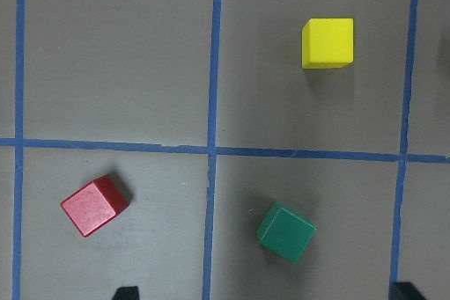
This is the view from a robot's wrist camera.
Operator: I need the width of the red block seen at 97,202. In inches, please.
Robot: 2.6in
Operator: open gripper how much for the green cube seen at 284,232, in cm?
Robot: 5.7cm
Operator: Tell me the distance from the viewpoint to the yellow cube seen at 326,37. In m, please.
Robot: 0.456m
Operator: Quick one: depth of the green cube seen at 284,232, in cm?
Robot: 46.6cm
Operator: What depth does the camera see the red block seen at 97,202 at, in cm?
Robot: 46.2cm
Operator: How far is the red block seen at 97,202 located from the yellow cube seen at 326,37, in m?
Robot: 0.318m
